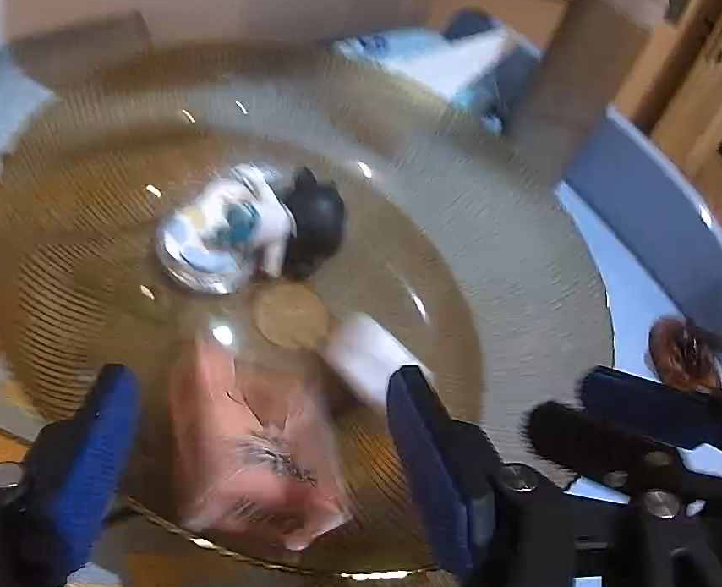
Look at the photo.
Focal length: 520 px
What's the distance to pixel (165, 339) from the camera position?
21.5 cm.
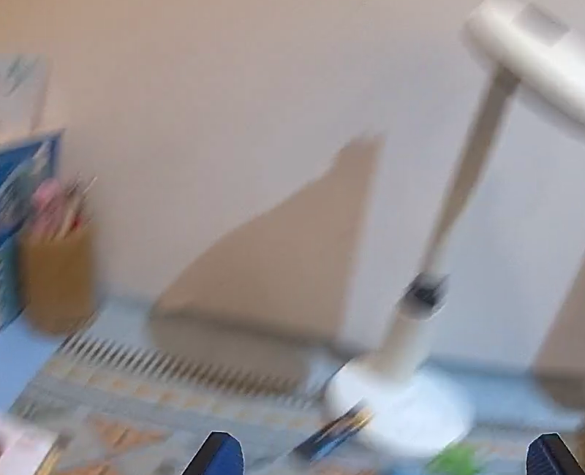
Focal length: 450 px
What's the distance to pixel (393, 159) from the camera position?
47.8 cm.
